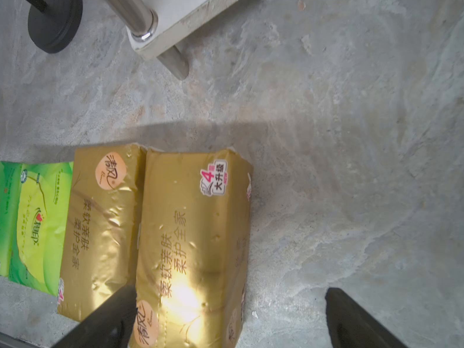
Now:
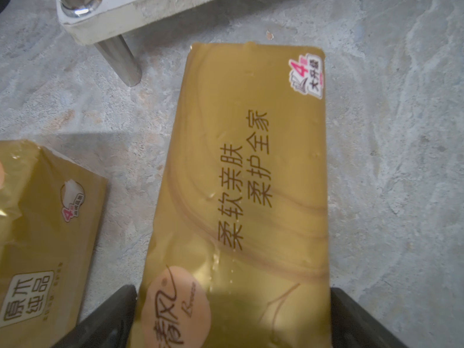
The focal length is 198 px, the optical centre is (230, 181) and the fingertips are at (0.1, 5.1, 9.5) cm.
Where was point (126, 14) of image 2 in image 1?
[176, 30]
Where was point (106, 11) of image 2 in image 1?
[162, 33]
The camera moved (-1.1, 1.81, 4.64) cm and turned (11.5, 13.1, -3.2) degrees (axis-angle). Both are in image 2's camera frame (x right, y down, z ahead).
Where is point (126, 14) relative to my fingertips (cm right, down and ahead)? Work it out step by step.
Same point in image 1: (176, 30)
Lens distortion: small
Corrected for the turn = (176, 30) rotated by (-11.5, -13.1, 3.2) degrees = (141, 72)
Parallax in y = 72 - 14 = 58 px
Pixels from centre = 72 - 181 = -109 px
Depth = (focal length × move down - pixels from centre × move ahead) / parallax = (198 × 1.81 - (-109) × 4.64) / 58 = (358.38 - (-505.76)) / 58 = 864.14 / 58 = 14.9 cm
Right of the camera ≈ -7.9 cm
Down from the camera ≈ -11.8 cm
Offset = (right, down, depth) - fingertips = (-7.9, -11.8, 14.9) - (0.1, 5.1, 9.5) = (-8.0, -16.9, 5.4) cm
If I closed now, would that point be between the fingertips? no
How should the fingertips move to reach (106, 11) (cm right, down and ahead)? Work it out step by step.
Same point in image 1: (162, 33)
Lens distortion: small
Corrected for the turn = (162, 33) rotated by (-11.5, -13.1, 3.2) degrees = (126, 72)
Parallax in y = 72 - 11 = 61 px
Pixels from centre = 72 - 181 = -109 px
Depth = (focal length × move down - pixels from centre × move ahead) / parallax = (198 × 1.81 - (-109) × 4.64) / 61 = (358.38 - (-505.76)) / 61 = 864.14 / 61 = 14.2 cm
Right of the camera ≈ -8.9 cm
Down from the camera ≈ -11.4 cm
Offset = (right, down, depth) - fingertips = (-8.9, -11.4, 14.2) - (0.1, 5.1, 9.5) = (-9.0, -16.5, 4.7) cm
If I closed now, would that point be between the fingertips? no
